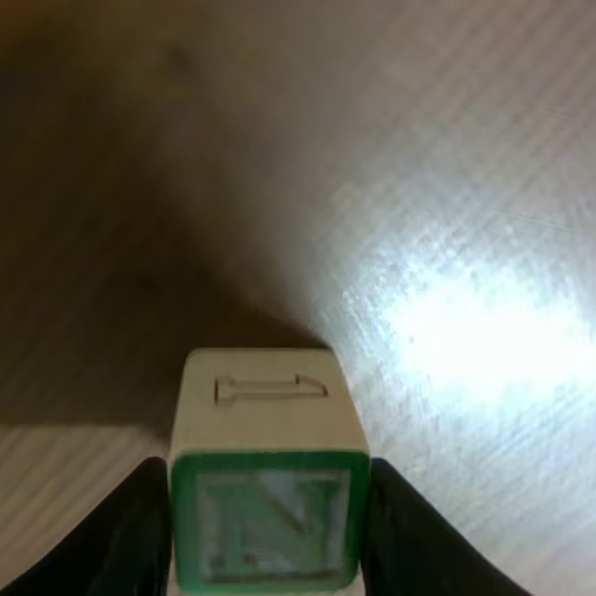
- Relative to my fingertips, how far to the side is the wooden block?
- right: 0.3 centimetres
- Need depth of the wooden block from the camera.
(A) 5.2 centimetres
(B) 11.9 centimetres
(C) 18.1 centimetres
(D) 7.9 centimetres
- (D) 7.9 centimetres
